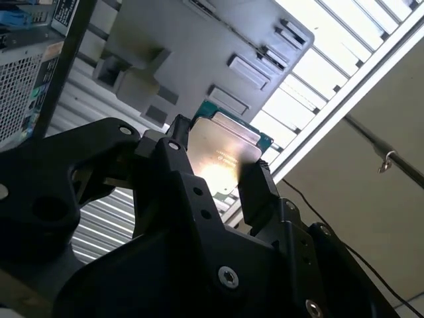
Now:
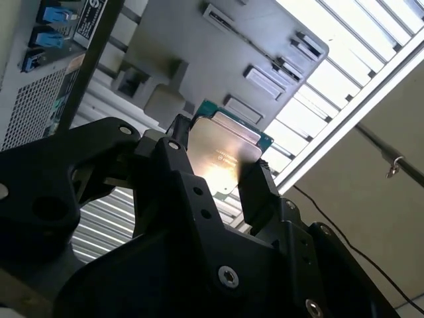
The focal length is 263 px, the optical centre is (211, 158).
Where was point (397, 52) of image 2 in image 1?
[384, 40]
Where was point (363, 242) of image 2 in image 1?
[360, 240]
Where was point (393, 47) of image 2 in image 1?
[380, 35]
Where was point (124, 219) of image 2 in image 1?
[111, 214]
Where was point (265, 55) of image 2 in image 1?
[248, 42]
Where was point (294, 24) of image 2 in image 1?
[278, 12]
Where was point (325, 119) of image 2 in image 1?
[313, 111]
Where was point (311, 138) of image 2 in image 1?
[299, 131]
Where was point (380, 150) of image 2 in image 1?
[372, 143]
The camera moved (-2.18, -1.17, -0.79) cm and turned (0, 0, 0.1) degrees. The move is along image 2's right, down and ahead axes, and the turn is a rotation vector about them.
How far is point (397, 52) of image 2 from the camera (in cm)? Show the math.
Same point in image 1: (384, 40)
Lens distortion: small
With the camera's turn undone = (384, 40) rotated by (0, 0, -0.1) degrees = (384, 40)
Parallax in x = 384 − 397 = -13 px
Pixels from centre = 384 − 211 = 173 px
Depth = (focal length × move right − pixels from centre × move ahead) ÷ parallax = (263 × (-2.18) − 173 × (-0.79)) ÷ (-13) = (-573.34 − (-136.67)) ÷ (-13) = -436.67 ÷ (-13) = 33.6 cm
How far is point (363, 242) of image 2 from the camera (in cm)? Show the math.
Same point in image 1: (360, 240)
Lens distortion: small
With the camera's turn undone = (360, 240) rotated by (0, 0, -0.1) degrees = (360, 240)
Parallax in x = 360 − 363 = -3 px, too small to triangulate
Depth by eye ≈ 172.5 cm
